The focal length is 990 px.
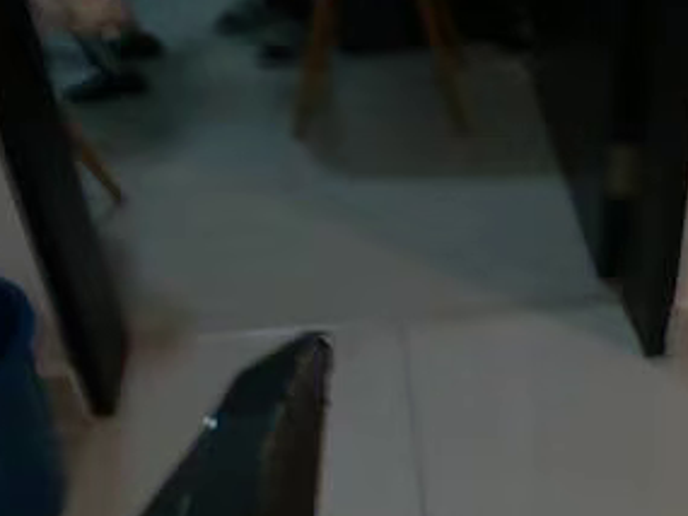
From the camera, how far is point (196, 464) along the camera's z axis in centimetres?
9.9

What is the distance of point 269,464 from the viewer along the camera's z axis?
8.1 cm

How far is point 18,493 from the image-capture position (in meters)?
1.087

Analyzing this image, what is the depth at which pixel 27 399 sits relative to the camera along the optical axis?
1.064 meters

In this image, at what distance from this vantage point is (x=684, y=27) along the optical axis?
1.024m

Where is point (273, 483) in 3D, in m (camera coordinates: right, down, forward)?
(-0.005, 0.018, 0.080)

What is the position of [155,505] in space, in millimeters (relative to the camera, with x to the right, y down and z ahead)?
(-18, 23, 97)

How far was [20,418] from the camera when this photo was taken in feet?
3.462

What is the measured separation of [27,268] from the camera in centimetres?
114.3

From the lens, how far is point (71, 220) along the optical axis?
3.969ft

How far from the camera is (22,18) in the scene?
3.653 feet
